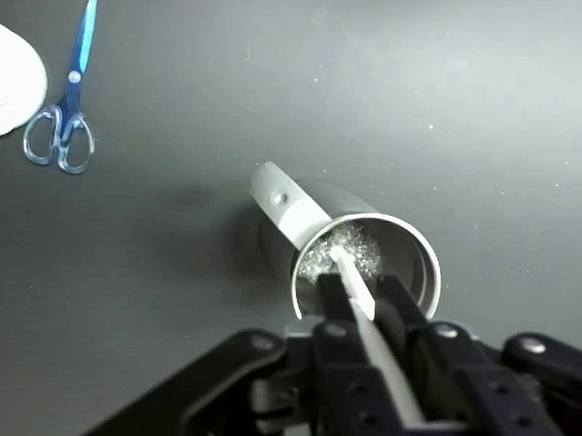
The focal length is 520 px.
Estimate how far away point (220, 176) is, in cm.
50.8
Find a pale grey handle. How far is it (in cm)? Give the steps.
Position in the image: (291, 209)
Opposite edges: (269, 219), (300, 188)
Size in pixels = sqrt((300 - 269)^2 + (219 - 188)^2) = 44 px
Physical size: about 2.6 cm
Depth = focal length * physical size / size in pixels = 520 * 2.6 / 44 = 30.7 cm
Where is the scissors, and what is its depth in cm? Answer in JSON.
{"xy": [63, 112], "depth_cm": 48.5}
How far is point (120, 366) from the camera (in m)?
0.539
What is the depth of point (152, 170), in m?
0.503
